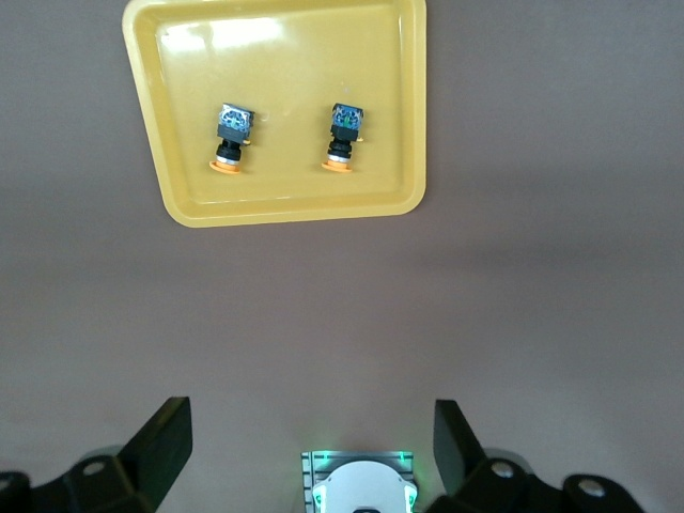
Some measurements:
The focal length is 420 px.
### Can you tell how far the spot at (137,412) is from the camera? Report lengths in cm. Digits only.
69.9

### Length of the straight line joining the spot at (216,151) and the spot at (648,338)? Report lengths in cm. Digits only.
68.5

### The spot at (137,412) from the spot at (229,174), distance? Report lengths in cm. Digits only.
45.1

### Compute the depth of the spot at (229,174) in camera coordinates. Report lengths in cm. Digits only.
54.2

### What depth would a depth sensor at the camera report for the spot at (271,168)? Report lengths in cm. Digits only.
53.9

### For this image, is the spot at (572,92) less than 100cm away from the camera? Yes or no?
Yes.

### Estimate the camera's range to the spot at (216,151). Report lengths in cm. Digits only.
50.5

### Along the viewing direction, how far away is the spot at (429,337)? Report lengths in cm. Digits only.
63.3

